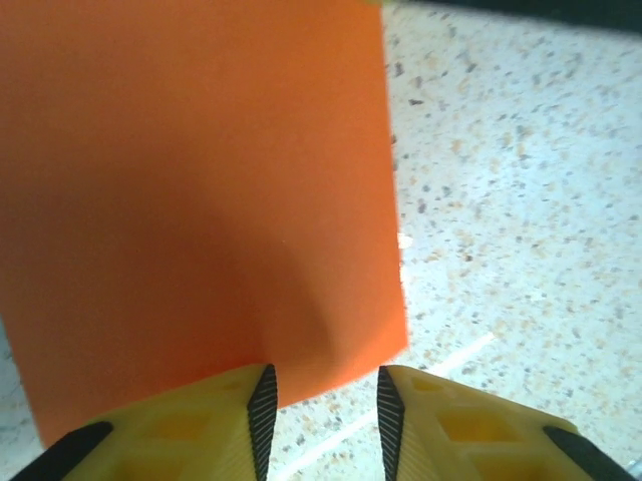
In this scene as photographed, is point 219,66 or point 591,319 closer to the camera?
point 219,66

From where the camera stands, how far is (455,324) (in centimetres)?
13.5

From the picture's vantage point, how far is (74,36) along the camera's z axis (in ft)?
0.26

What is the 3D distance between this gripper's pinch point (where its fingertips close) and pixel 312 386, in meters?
0.03

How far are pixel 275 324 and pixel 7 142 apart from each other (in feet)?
0.24

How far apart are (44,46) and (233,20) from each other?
1.51 inches

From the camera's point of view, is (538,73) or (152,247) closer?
(152,247)

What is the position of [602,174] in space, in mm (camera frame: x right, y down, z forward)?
(105, -24, 145)

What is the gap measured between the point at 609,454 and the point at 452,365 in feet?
0.43

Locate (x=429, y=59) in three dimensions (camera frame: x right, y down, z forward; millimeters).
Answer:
(30, -50, 108)

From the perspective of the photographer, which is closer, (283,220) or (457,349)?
(283,220)

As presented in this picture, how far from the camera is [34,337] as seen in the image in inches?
3.47

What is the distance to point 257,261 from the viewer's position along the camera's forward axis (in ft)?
0.35

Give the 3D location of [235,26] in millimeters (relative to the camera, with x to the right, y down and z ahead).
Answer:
(-19, -48, 88)

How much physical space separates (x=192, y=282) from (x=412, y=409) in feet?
0.20

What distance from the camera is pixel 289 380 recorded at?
117 mm

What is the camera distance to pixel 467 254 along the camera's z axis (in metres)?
0.13

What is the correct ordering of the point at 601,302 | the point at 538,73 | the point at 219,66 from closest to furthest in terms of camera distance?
the point at 219,66 < the point at 538,73 < the point at 601,302

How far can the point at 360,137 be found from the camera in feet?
0.35

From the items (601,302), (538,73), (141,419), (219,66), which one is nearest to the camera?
(141,419)

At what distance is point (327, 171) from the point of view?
0.11 m

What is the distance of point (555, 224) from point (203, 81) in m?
0.13

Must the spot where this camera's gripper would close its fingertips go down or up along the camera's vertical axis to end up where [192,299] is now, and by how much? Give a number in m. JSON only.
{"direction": "up", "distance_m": 0.019}

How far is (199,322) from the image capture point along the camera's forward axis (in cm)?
10.4

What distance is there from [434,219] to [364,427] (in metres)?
0.07

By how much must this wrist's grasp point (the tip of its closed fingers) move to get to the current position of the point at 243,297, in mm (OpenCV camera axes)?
(-22, -19, 14)

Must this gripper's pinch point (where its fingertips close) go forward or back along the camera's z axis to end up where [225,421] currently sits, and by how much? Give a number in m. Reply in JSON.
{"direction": "back", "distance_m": 0.029}
